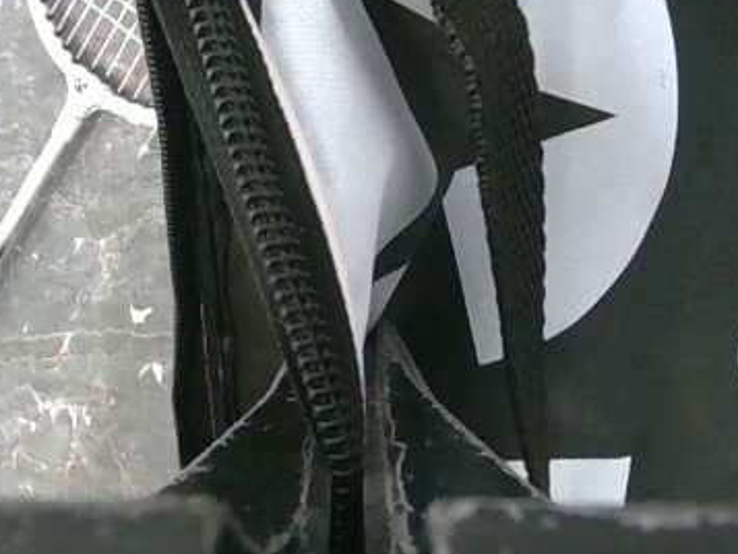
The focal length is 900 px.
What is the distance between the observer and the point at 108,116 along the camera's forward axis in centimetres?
38.4

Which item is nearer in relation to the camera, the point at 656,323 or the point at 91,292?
the point at 656,323

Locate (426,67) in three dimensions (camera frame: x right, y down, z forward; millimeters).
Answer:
(10, -35, 149)

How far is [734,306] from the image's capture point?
21.9cm

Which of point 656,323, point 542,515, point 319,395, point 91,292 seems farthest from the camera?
point 91,292

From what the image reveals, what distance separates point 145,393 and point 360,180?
0.263 m

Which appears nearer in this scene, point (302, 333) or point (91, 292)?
point (302, 333)

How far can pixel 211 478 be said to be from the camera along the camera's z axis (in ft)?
0.275

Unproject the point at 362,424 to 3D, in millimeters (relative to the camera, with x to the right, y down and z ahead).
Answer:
(-1, 16, 99)

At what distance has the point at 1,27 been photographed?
41.3 centimetres

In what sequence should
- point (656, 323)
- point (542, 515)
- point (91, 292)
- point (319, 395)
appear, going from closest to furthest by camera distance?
point (542, 515) < point (319, 395) < point (656, 323) < point (91, 292)

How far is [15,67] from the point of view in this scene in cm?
40.8

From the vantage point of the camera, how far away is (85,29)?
384mm

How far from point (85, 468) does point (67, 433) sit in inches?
0.70

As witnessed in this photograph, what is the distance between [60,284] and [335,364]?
0.315 m

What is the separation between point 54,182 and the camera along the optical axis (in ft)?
1.296

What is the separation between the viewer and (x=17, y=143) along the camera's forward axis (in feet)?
1.329

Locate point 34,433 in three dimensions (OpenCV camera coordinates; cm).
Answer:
(-14.7, 6.8, 39.3)

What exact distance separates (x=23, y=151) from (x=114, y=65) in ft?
0.214

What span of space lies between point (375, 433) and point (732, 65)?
15.5 centimetres

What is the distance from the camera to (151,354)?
36.8 cm
